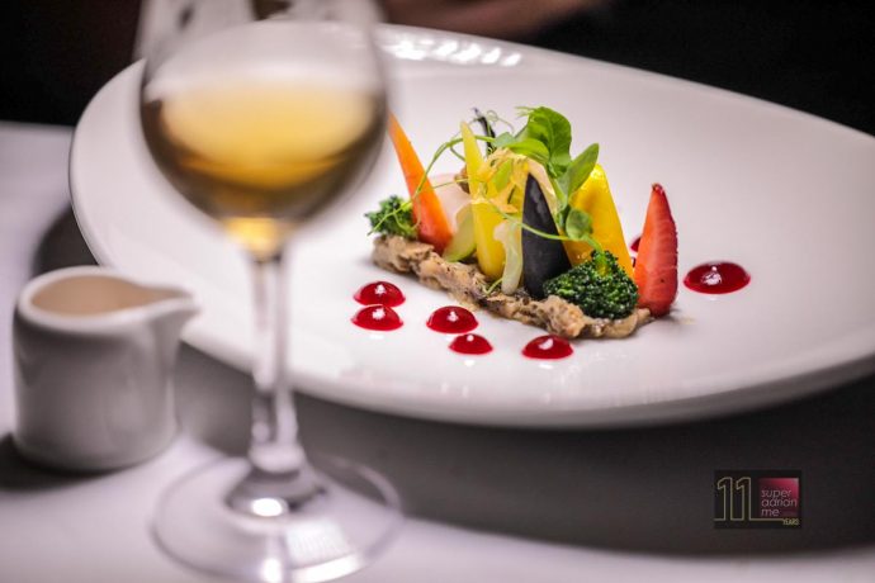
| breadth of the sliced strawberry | 1.3 cm |
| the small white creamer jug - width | 5.8 cm |
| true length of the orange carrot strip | 5.4 cm |
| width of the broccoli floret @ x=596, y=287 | 3.1 cm |
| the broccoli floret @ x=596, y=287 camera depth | 63.1 cm |
